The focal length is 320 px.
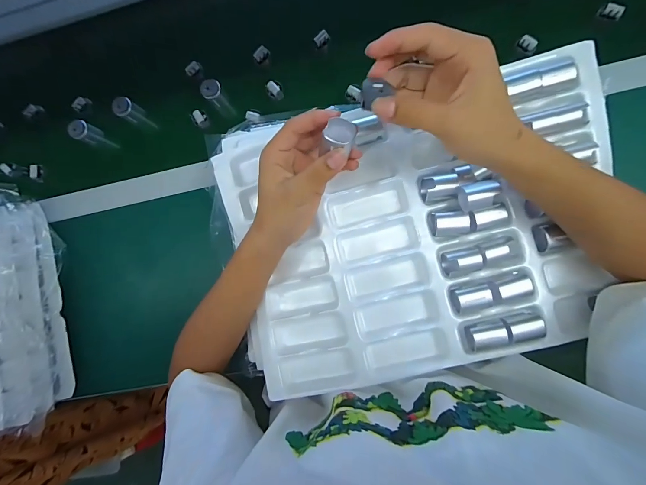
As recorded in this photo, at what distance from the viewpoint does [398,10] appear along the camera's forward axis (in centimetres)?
75.5

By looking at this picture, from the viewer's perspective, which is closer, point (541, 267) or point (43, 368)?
point (541, 267)

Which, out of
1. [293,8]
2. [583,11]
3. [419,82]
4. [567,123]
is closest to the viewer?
[419,82]

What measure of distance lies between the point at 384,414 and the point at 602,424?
172 millimetres

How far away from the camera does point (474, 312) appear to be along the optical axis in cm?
35.5

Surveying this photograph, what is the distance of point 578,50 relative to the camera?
13.87 inches

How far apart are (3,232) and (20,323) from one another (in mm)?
136

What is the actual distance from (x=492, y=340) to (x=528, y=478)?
147 millimetres

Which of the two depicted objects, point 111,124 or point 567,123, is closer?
point 567,123

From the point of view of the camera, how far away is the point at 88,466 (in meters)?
0.694

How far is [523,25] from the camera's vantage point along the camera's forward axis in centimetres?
64.0

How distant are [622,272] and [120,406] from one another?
93.4 cm

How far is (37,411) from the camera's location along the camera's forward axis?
0.463m

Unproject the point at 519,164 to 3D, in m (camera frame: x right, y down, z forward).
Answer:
(0.167, -0.066, 0.268)

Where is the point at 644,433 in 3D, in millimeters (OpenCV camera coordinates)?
(229, 136, 224)

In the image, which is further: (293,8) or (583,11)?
(293,8)

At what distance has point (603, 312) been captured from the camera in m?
0.317

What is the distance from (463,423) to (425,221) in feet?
0.673

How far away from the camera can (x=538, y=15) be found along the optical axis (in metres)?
0.612

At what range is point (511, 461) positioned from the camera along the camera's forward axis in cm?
22.5

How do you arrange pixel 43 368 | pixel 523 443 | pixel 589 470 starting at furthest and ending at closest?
pixel 43 368, pixel 523 443, pixel 589 470

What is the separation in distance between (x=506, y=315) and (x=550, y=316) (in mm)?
43

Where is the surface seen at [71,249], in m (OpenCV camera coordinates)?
(-0.419, 0.012, 0.526)
